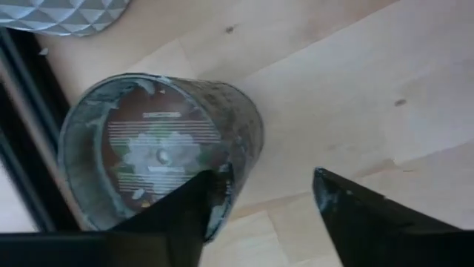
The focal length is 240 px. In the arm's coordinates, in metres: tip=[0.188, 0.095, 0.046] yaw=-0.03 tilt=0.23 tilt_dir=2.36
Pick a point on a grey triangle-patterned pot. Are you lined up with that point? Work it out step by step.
Grey triangle-patterned pot: at (78, 18)
Spot straight below the gripper: (268, 147)
Error right in the picture ≈ -0.120 m
Error up in the picture ≈ 0.084 m
Picture right, in the arm's axes = (cos(yaw), sin(yaw)) = (cos(-0.03), sin(-0.03)) = (1.000, -0.030)
Picture up, in the arm's axes = (-sin(yaw), cos(yaw)) = (0.030, 1.000)
Move = error right × picture right + error up × picture up = -0.120 × (1.000, -0.030) + 0.084 × (0.030, 1.000) = (-0.117, 0.088) m
Target = tip + move = (0.188, 0.095) + (-0.117, 0.088) = (0.071, 0.183) m
Distance to move = √((-0.117)² + 0.088²) = 0.146 m
Lined up (within 0.02 m)? 0.146 ≥ 0.02, so no
